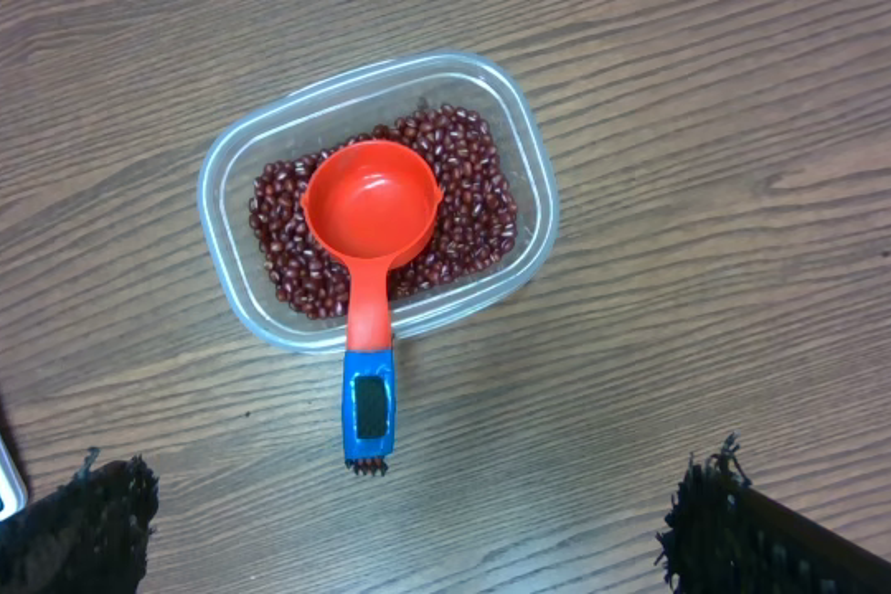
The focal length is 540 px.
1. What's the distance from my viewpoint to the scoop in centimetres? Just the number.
27.5
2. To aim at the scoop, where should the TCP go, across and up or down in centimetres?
left 2.4 and up 0.3
